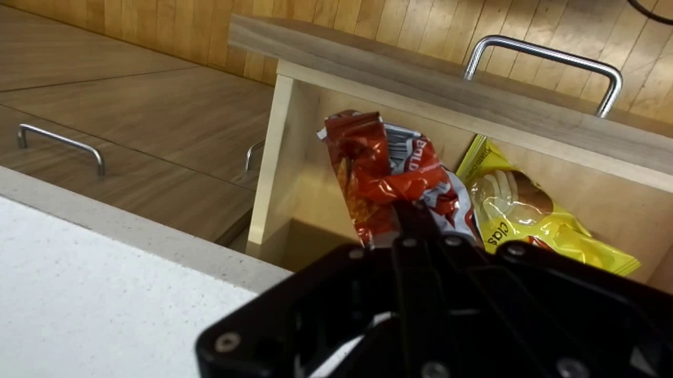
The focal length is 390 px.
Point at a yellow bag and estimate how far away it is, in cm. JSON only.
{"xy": [526, 212], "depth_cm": 32.5}
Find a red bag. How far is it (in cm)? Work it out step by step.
Location: (397, 176)
Opposite edges: (345, 200), (440, 162)
Size in the image = sqrt((440 - 345)^2 + (200 - 162)^2) = 102 px
Real size ≈ 4.7 cm
Distance = focal length * real size / size in the image = 390 * 4.7 / 102 = 18.0 cm
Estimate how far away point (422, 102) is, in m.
0.25
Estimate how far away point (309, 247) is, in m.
0.44
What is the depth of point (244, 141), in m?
0.61
